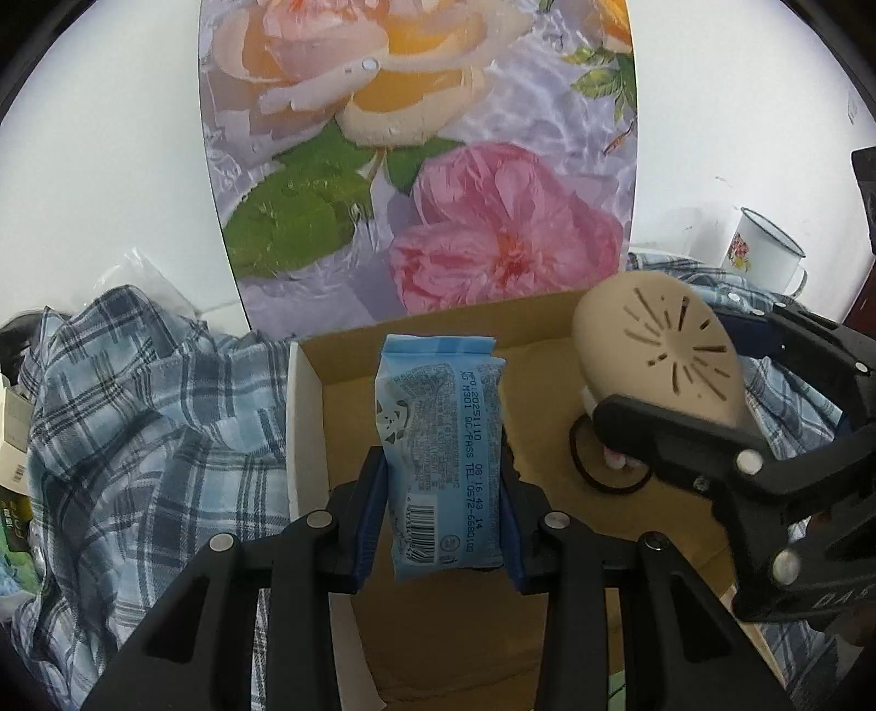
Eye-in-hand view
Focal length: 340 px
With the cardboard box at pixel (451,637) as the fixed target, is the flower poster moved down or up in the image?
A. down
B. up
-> A
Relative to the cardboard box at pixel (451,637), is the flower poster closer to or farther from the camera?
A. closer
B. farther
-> B
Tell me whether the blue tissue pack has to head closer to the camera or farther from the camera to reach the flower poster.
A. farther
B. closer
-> A
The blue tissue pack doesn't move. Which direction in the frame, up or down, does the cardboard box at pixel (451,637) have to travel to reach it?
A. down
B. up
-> B
